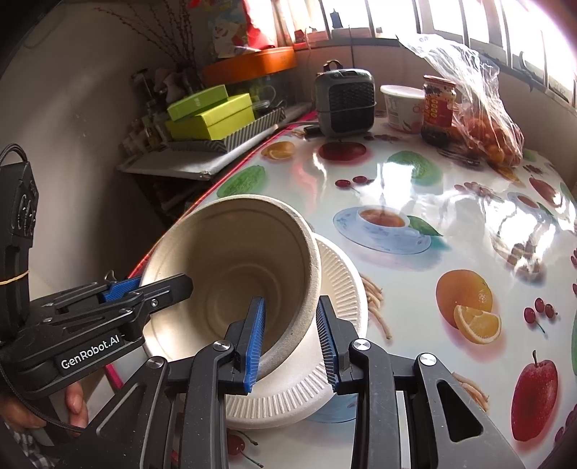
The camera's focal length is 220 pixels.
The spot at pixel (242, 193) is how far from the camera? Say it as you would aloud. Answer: thirteen inches
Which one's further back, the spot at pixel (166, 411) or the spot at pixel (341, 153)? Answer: the spot at pixel (341, 153)
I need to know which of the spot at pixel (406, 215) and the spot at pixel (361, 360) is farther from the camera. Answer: the spot at pixel (406, 215)
